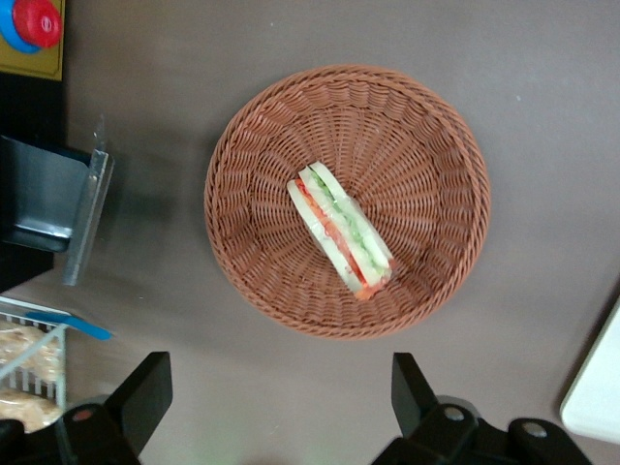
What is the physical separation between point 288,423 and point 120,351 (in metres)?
0.269

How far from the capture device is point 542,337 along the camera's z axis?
1.549 feet

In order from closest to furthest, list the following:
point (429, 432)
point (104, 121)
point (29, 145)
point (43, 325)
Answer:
point (429, 432), point (29, 145), point (104, 121), point (43, 325)

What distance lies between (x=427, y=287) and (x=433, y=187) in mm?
110

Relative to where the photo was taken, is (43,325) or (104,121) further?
(43,325)

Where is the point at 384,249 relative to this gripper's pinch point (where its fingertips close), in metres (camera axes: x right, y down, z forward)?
(0.078, -0.041, 0.184)

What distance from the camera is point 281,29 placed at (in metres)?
0.386

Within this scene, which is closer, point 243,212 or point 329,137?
point 329,137

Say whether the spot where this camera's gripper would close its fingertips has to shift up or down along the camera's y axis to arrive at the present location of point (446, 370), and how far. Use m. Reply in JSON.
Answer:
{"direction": "down", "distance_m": 0.126}

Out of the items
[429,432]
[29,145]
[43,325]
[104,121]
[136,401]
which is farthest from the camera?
[43,325]

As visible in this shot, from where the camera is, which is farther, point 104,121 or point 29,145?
point 104,121

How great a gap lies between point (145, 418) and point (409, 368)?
9.1 cm

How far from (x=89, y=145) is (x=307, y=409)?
45.6cm

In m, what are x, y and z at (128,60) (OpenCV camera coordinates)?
(-0.203, -0.195, 0.411)

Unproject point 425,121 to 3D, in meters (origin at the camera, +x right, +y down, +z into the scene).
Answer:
(0.110, -0.113, 0.365)

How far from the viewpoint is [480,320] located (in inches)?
18.62

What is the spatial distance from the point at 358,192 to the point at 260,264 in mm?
144

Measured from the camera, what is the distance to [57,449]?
3.72 inches

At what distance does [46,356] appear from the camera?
1.636 feet

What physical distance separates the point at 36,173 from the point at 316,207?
11.41 inches

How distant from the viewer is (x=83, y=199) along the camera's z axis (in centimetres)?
37.7

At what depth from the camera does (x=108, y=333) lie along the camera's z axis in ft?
1.754

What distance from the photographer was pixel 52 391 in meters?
0.551

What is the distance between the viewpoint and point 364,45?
0.383 metres

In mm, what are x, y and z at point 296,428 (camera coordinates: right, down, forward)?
(-24, 287, 562)

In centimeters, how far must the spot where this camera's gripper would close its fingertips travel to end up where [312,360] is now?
37.4

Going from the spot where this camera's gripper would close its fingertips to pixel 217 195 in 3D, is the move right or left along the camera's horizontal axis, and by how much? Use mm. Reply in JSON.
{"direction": "left", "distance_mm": 88}
